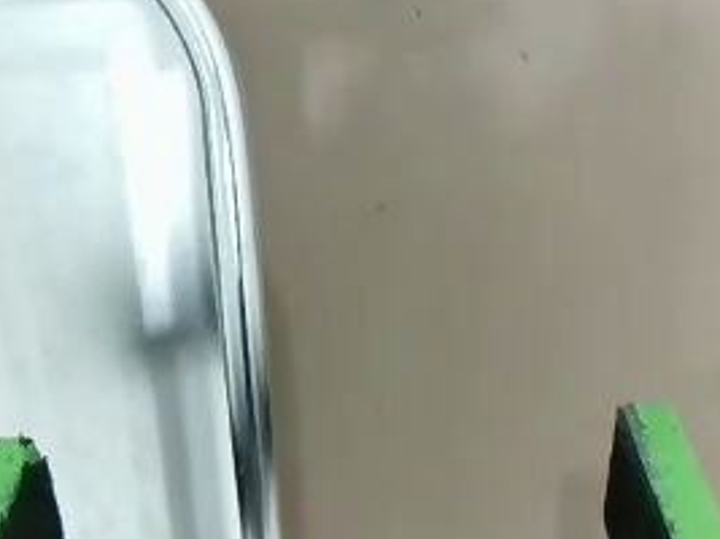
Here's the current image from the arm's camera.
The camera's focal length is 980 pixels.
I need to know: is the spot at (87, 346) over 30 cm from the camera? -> nope
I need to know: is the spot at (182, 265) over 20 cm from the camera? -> nope
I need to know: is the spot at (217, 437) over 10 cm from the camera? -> yep
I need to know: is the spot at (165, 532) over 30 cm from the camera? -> nope
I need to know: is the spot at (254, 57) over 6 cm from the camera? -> yep
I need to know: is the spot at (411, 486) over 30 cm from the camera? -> nope
